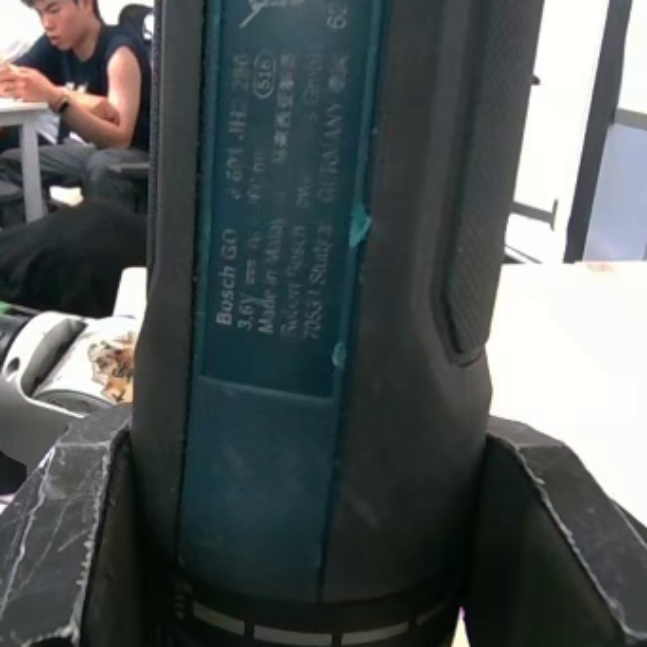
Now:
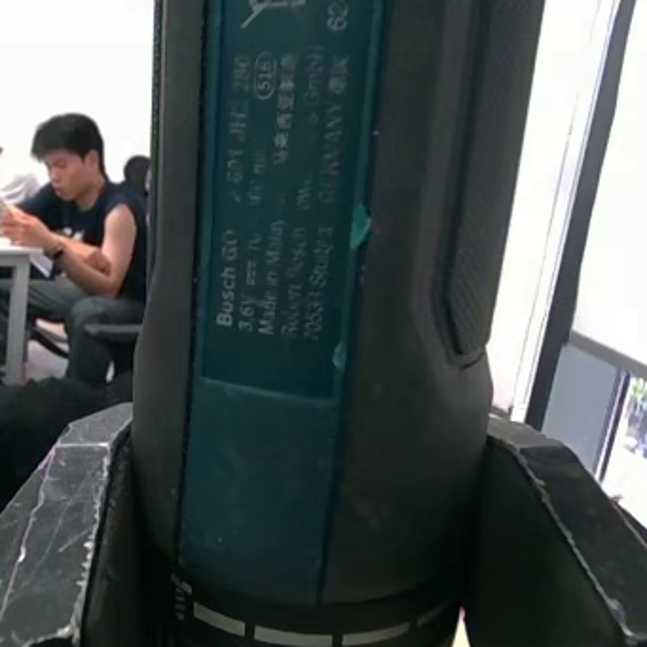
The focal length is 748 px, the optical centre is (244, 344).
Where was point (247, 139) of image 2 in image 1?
moved
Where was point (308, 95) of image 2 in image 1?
moved
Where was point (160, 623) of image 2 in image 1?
on the gripper
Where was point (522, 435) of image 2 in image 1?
on the gripper
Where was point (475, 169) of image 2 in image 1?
on the gripper
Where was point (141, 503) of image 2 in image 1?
on the gripper
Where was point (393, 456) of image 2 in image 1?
on the gripper
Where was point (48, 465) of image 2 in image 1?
on the gripper
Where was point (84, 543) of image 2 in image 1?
on the gripper
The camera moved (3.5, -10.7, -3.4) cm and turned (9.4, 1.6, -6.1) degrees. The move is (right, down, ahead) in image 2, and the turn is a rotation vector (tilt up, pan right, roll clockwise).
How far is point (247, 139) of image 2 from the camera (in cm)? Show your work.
Same point in image 1: it moved, so can't triangulate
Depth ≈ 6.2 cm
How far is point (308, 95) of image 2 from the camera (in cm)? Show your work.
Same point in image 1: it moved, so can't triangulate
Depth ≈ 6.0 cm
